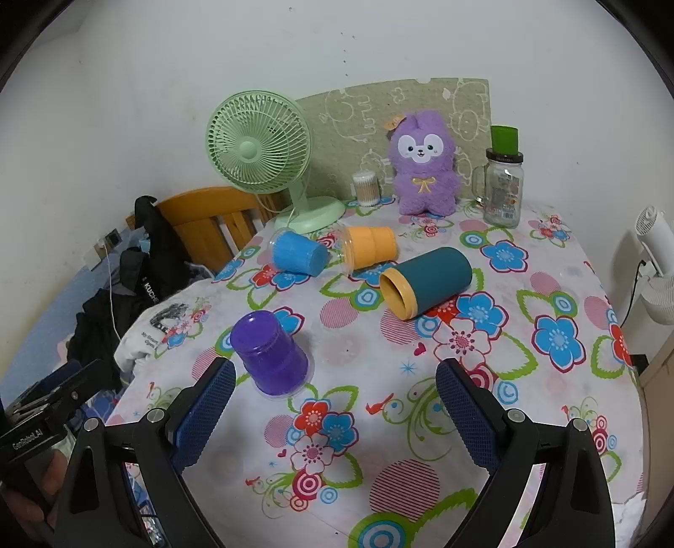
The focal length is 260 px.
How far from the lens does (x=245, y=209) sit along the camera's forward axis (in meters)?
0.73

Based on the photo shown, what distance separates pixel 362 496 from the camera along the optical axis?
16.5 cm

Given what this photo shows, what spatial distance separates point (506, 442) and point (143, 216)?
1.11 meters

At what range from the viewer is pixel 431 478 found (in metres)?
0.16

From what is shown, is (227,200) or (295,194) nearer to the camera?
(295,194)

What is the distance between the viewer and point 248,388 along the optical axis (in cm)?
28.1

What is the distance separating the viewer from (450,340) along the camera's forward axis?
265 mm

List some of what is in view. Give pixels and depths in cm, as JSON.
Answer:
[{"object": "green fan", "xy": [261, 148], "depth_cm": 39.4}, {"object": "purple cup", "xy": [272, 354], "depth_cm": 23.1}, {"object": "teal cup", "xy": [426, 280], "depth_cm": 27.9}]

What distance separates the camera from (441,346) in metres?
0.26

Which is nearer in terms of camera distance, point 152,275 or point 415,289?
point 415,289

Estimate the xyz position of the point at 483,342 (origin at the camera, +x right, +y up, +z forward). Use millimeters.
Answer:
(165, -60, 250)

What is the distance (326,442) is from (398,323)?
161 mm

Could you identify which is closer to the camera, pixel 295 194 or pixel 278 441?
pixel 278 441

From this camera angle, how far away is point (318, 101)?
48.8cm

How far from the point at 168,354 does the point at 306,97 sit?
0.61 meters

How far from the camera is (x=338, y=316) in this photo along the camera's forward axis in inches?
13.29

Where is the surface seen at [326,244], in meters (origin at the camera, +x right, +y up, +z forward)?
(-0.016, 0.084, 0.492)

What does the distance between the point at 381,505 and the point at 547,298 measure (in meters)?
0.32
